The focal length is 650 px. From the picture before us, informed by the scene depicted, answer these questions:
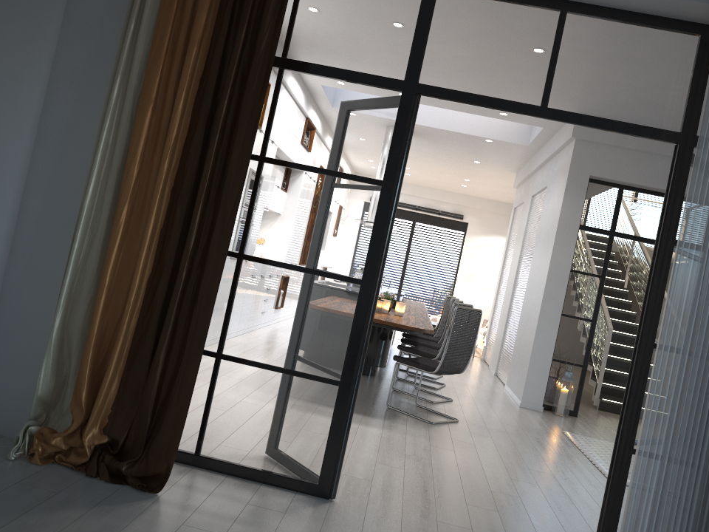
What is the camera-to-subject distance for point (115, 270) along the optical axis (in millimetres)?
3101

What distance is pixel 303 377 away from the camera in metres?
3.34

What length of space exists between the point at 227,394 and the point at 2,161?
1.55 meters

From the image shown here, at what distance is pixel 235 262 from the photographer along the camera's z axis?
133 inches

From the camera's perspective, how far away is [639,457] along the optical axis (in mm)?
2933

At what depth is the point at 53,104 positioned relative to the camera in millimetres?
3257

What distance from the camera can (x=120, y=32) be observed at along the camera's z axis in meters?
3.23

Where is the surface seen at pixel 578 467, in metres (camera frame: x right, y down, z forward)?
(1.74, 1.56, 5.10)

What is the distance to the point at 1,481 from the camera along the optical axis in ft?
9.03

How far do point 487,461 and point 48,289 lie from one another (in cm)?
313

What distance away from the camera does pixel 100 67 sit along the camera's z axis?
3237 millimetres

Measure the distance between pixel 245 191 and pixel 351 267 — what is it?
0.68 meters

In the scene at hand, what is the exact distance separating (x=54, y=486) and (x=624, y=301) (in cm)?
966

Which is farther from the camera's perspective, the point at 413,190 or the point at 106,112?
the point at 413,190

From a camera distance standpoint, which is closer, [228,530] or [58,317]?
[228,530]

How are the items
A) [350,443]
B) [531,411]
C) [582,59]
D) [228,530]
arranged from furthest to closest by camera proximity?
[531,411], [350,443], [582,59], [228,530]

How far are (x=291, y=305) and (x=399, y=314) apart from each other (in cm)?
282

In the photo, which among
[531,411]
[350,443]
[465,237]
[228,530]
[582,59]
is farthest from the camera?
[465,237]

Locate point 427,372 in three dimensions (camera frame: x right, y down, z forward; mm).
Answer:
(626, 900, 5588)

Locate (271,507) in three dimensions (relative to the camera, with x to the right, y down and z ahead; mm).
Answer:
(-384, 1117, 3065)

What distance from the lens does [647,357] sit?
318 centimetres

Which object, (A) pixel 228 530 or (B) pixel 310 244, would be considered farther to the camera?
(B) pixel 310 244

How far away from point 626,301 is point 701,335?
8.24 m
